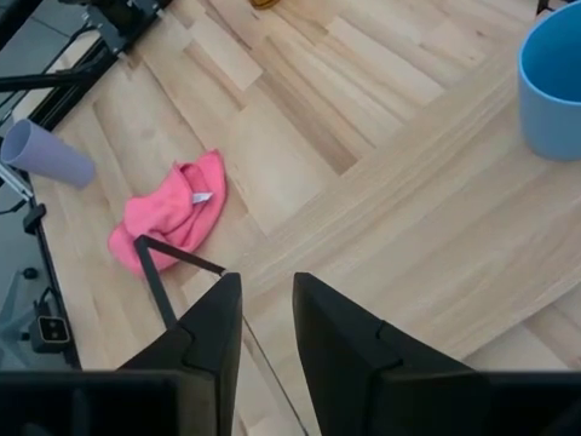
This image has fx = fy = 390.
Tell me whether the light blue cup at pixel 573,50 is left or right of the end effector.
To bring the tool in line with the light blue cup at pixel 573,50, nudge it right.
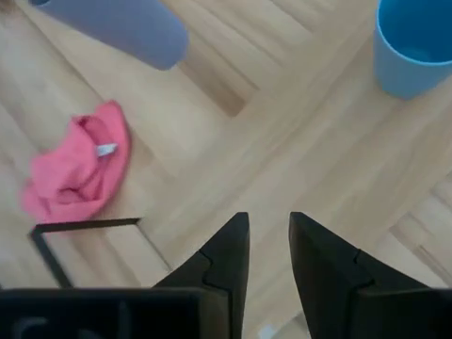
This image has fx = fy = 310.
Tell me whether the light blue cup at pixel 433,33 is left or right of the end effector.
To bring the tool in line with the light blue cup at pixel 433,33, nudge it right.
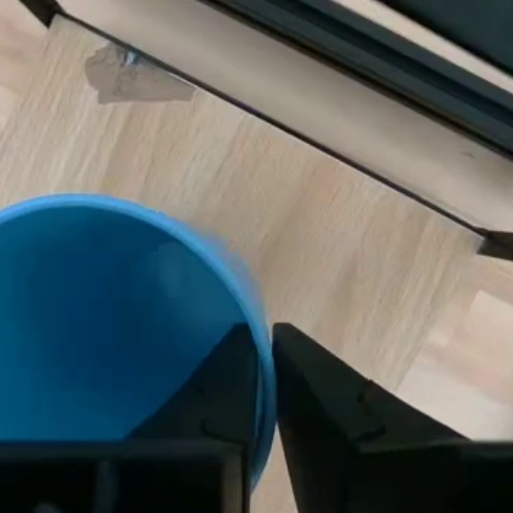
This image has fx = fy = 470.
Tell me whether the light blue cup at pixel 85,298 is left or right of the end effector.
To bring the tool in line with the light blue cup at pixel 85,298, nudge it left.
